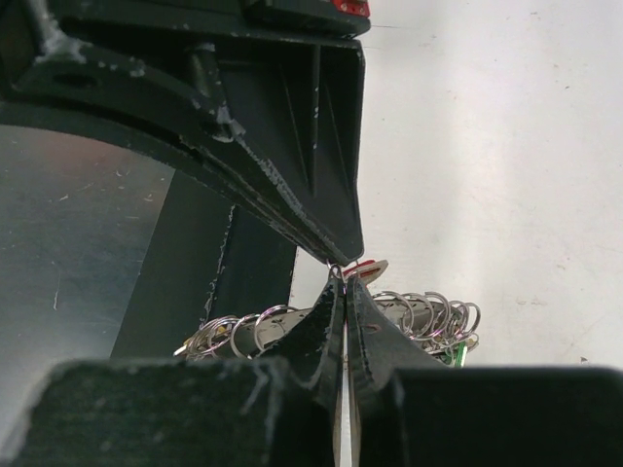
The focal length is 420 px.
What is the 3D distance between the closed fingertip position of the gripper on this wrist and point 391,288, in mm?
197

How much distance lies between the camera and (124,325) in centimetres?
33.8

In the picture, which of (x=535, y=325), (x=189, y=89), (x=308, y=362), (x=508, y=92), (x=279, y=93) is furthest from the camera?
(x=508, y=92)

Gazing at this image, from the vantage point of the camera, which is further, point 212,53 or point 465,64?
point 465,64

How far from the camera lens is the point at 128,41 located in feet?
0.308

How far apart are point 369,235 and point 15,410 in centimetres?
29.1

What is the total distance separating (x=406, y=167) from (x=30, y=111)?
336 millimetres

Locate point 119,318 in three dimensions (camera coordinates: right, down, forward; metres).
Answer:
(-0.149, 0.067, 0.342)

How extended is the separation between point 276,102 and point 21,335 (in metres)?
0.322

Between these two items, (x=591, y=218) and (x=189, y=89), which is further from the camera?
(x=591, y=218)

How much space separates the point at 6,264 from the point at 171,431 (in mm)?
423

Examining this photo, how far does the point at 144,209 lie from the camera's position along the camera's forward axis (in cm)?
39.4

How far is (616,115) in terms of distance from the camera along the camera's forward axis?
0.417 meters

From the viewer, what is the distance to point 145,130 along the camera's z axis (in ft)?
0.371

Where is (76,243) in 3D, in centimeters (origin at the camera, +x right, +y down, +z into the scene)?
(-20.1, 0.9, 38.1)

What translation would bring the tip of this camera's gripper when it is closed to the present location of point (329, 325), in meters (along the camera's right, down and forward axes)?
(-0.008, 0.002, -0.050)

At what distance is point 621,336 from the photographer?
30.3cm

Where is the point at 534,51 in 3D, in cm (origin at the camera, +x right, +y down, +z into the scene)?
(26.4, -21.6, 47.2)

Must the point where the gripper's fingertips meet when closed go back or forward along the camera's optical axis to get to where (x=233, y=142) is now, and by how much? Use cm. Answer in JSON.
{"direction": "back", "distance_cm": 3.6}

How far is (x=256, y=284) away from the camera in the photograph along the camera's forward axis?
348 millimetres

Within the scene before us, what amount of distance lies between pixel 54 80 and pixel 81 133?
0.032 m

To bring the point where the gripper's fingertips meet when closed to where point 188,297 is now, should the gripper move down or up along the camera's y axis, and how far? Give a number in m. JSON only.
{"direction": "down", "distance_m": 0.032}

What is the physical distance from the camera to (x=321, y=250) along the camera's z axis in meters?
0.150

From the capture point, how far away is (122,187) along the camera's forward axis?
408 millimetres

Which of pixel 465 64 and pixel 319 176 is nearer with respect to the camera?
pixel 319 176

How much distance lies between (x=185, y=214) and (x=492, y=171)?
0.288 m

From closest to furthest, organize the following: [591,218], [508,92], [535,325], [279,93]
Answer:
1. [279,93]
2. [535,325]
3. [591,218]
4. [508,92]
